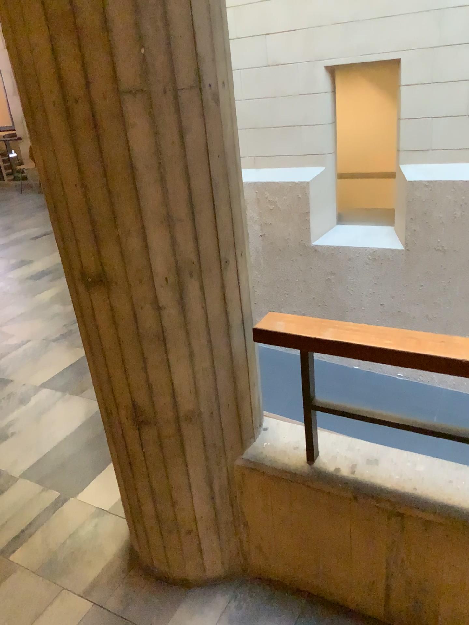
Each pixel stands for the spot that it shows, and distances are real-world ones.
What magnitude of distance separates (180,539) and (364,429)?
686 mm

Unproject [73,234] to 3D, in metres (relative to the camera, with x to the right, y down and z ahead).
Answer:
(-0.41, -0.18, 1.32)

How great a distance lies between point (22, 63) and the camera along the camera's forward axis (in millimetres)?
1155

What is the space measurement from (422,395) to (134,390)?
775 mm

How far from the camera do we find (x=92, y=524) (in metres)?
2.02

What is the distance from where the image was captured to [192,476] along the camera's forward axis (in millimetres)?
1562

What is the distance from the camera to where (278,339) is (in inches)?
55.0

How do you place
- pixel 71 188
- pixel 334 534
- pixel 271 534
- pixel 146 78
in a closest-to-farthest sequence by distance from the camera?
pixel 146 78
pixel 71 188
pixel 334 534
pixel 271 534

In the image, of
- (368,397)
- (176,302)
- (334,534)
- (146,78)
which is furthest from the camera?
(334,534)

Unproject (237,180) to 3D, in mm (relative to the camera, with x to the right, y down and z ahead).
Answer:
(10, -338, 1401)

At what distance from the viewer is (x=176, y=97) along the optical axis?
116cm

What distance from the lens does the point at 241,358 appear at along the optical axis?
4.98ft

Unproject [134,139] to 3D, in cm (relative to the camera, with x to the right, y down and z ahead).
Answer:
(-22, -37, 116)

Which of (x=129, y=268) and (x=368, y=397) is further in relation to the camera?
(x=368, y=397)

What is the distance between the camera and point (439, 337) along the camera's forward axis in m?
1.24

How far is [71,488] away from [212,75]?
1.79m

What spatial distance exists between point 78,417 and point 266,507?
1427 millimetres

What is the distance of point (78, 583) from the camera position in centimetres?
180

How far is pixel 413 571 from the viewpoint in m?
1.44

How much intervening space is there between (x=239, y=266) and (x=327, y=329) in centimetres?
30

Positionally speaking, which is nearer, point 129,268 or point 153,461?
point 129,268

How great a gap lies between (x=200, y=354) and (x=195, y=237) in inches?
12.8

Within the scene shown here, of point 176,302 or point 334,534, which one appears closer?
point 176,302
